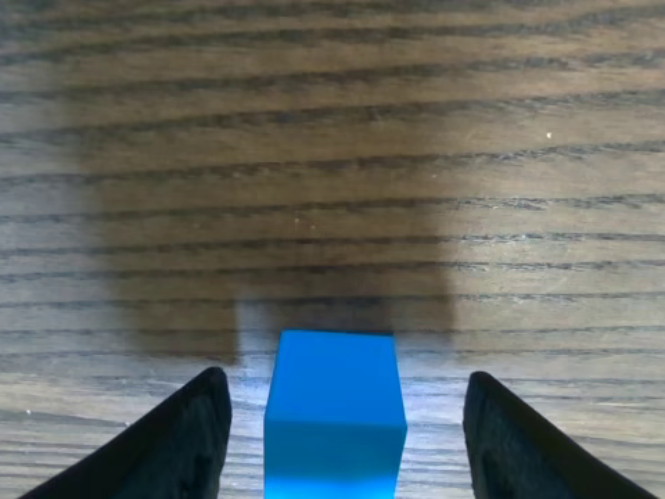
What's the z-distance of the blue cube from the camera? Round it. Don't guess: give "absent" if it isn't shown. The blue cube sits about 0.09 m away.
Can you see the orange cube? no
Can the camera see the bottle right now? no
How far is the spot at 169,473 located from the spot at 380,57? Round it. 0.08 m or so.
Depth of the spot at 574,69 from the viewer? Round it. The depth is 0.08 m.
